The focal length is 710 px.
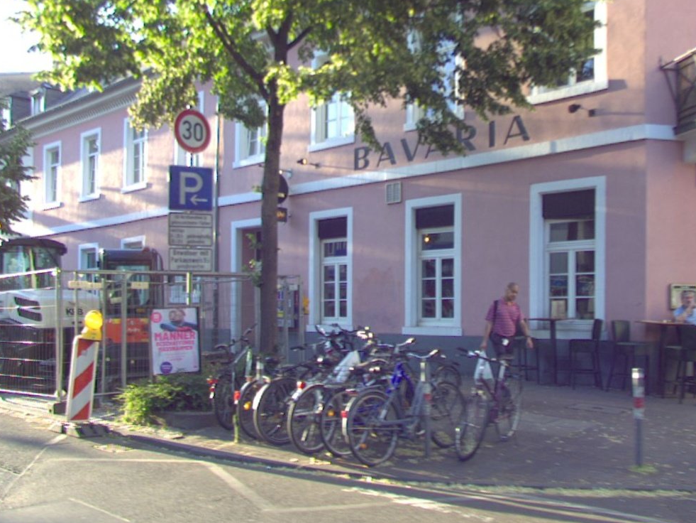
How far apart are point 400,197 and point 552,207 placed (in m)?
3.50

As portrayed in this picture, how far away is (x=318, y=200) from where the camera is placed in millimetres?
17042

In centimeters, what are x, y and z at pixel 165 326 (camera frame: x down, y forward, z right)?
(85, 953, -243)

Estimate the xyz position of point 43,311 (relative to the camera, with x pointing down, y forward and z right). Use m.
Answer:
(0.87, 12.67, -5.34)

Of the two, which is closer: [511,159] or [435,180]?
[511,159]

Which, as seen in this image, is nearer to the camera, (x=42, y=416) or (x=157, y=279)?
(x=42, y=416)

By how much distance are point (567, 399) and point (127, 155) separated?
1746 cm

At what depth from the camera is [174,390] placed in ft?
29.8

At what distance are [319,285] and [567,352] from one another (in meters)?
6.72

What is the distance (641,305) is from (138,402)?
26.2 ft

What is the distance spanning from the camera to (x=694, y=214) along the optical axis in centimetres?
1173

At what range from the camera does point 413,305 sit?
49.0 feet

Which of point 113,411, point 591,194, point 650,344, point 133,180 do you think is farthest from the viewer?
point 133,180

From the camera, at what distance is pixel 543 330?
1290 centimetres

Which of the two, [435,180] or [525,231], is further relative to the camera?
[435,180]

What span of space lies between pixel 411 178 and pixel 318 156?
9.84 ft

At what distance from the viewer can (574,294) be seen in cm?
1260

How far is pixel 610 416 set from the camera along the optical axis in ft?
30.6

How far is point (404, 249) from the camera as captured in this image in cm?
1510

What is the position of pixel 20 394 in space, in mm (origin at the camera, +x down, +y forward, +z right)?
(2282, 12690, -5781)

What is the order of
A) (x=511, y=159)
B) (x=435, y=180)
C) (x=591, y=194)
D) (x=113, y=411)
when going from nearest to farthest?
(x=113, y=411)
(x=591, y=194)
(x=511, y=159)
(x=435, y=180)

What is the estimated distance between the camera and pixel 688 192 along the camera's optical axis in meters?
11.7

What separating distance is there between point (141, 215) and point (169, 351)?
45.5ft
